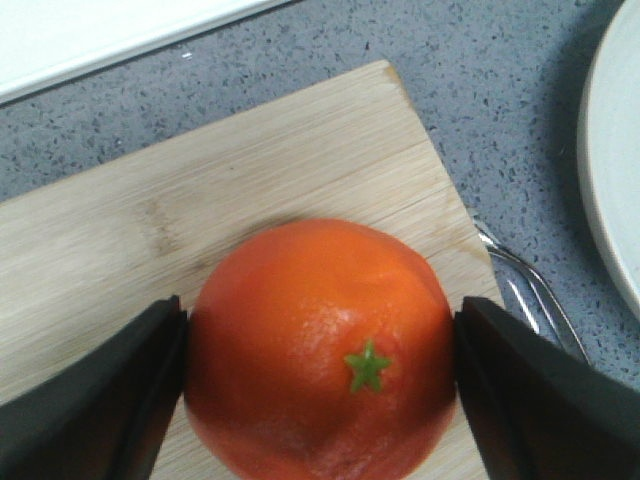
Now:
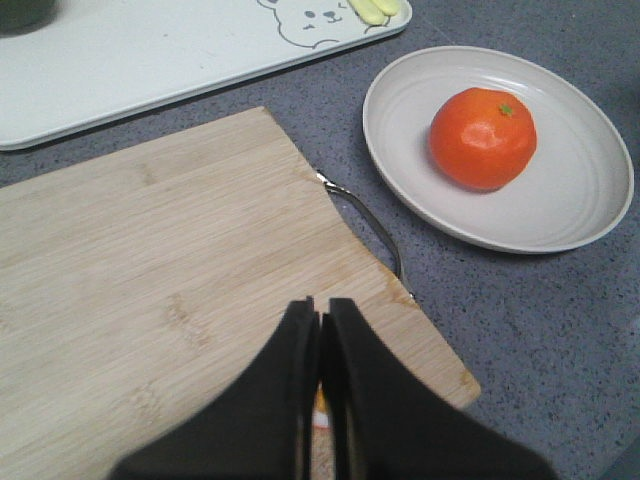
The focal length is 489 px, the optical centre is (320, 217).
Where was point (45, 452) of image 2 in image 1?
out of view
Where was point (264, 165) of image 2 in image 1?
[383, 211]
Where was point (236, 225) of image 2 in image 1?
hidden
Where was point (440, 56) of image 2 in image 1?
out of view
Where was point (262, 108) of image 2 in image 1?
[384, 63]
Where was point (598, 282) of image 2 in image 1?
out of view
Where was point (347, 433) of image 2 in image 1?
on the gripper
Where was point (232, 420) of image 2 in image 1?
on the gripper
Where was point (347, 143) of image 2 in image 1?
[525, 138]
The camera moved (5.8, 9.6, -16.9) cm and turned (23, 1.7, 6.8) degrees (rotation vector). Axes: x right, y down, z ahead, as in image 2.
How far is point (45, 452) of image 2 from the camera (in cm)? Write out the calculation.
Same point in image 1: out of view, so can't triangulate
Depth ~ 21.7 cm
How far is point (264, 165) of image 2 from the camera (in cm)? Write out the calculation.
Same point in image 1: (383, 211)
Lens distortion: small
With the camera's turn undone = (383, 211) rotated by (-23, -1.7, -6.8) degrees = (384, 409)
Parallax in y = 409 - 165 = 244 px
Pixels from centre = 409 - 217 = 192 px
Depth = (focal length * move down - pixels from centre * move ahead) / parallax = (489 * 9.6 - 192 * (-16.9)) / 244 = (4694.4 - (-3244.8)) / 244 = 7939.2 / 244 = 32.5 cm
